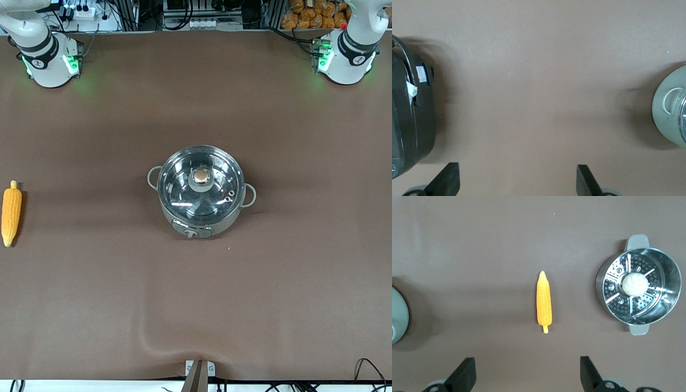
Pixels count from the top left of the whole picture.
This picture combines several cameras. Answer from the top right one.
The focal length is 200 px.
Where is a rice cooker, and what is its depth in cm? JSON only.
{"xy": [393, 118], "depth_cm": 45.6}
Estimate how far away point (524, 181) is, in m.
0.679
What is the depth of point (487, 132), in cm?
65.6
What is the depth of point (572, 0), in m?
0.573
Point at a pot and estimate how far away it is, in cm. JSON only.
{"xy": [673, 110], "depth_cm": 48.5}
